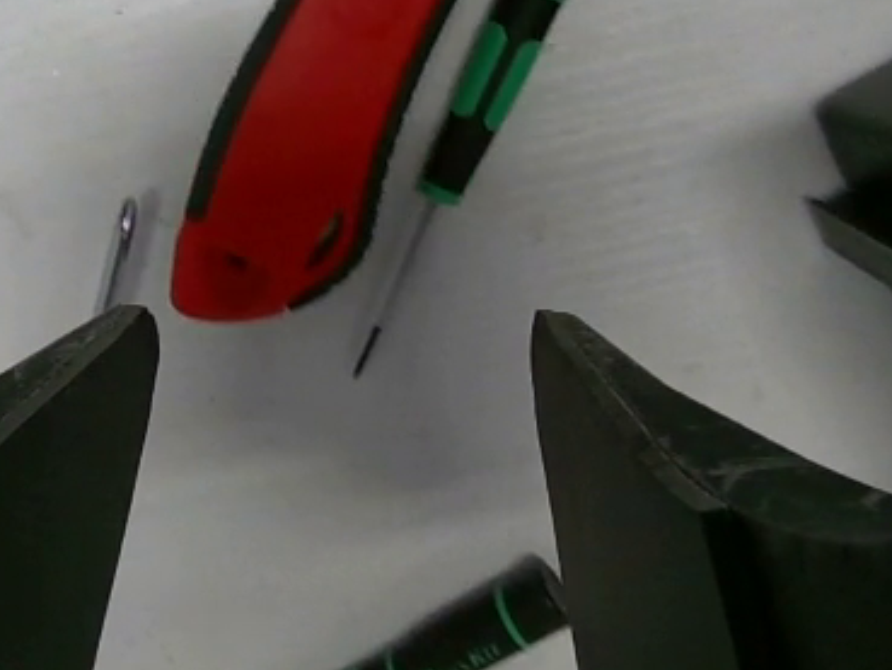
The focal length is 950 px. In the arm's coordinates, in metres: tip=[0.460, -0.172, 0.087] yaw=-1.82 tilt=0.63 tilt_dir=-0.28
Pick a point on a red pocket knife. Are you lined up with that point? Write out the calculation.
Red pocket knife: pixel (368, 1)
Going straight down, the gripper lands at: (343, 247)
Offset right in the picture ≈ 0.006 m
Offset up in the picture ≈ 0.050 m
Picture right, in the arm's axes = (cos(yaw), sin(yaw)) = (cos(-1.82), sin(-1.82)) = (-0.247, -0.969)
Picture up, in the arm's axes = (-sin(yaw), cos(yaw)) = (0.969, -0.247)
Move = offset right × picture right + offset up × picture up = 0.006 × (-0.247, -0.969) + 0.050 × (0.969, -0.247) = (0.047, -0.018) m
Target = tip + move = (0.460, -0.172) + (0.047, -0.018) = (0.507, -0.190) m
Distance to move = √(0.047² + (-0.018)²) = 0.050 m
Lined up (within 0.02 m)? 0.050 ≥ 0.02, so no
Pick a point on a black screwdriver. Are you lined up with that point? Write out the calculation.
Black screwdriver: pixel (518, 37)
Going straight down, the gripper lands at: (343, 247)
Offset right in the picture ≈ 0.036 m
Offset up in the picture ≈ 0.042 m
Picture right, in the arm's axes = (cos(yaw), sin(yaw)) = (cos(-1.82), sin(-1.82)) = (-0.247, -0.969)
Picture up, in the arm's axes = (-sin(yaw), cos(yaw)) = (0.969, -0.247)
Move = offset right × picture right + offset up × picture up = 0.036 × (-0.247, -0.969) + 0.042 × (0.969, -0.247) = (0.032, -0.045) m
Target = tip + move = (0.460, -0.172) + (0.032, -0.045) = (0.492, -0.217) m
Distance to move = √(0.032² + (-0.045)²) = 0.055 m
Lined up (within 0.02 m)? 0.055 ≥ 0.02, so no
